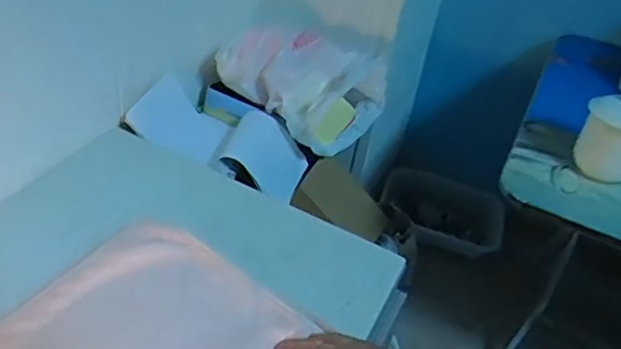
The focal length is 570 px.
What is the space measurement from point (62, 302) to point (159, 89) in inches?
17.43

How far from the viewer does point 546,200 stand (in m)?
0.745

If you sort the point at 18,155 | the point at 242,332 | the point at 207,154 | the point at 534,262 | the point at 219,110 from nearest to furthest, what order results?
the point at 242,332 → the point at 18,155 → the point at 207,154 → the point at 219,110 → the point at 534,262

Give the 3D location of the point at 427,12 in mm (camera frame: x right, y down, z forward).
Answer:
(252, -352, 1240)

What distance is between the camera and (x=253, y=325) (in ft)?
2.074

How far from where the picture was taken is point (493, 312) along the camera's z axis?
151.9cm

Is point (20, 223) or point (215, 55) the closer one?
point (20, 223)

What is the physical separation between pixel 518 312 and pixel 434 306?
331 millimetres

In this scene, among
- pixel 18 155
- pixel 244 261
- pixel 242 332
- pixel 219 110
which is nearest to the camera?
pixel 242 332

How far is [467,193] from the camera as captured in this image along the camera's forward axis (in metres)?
1.350

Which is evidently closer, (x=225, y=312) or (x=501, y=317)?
(x=225, y=312)

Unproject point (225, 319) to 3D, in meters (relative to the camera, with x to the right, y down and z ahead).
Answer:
(-0.094, 0.157, 0.628)

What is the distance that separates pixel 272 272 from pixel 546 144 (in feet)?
1.436

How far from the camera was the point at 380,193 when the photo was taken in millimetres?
1310

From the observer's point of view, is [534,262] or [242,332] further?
[534,262]

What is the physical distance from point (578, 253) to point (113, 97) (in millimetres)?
908

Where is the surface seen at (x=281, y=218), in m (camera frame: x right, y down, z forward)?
(-0.040, 0.058, 0.768)

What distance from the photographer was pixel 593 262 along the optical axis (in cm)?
115.1

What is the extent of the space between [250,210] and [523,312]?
96.1 centimetres

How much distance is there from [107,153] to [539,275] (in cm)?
101.3

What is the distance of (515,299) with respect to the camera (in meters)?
1.456

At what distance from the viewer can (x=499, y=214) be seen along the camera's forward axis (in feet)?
4.302

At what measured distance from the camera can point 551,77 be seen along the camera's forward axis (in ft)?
3.116
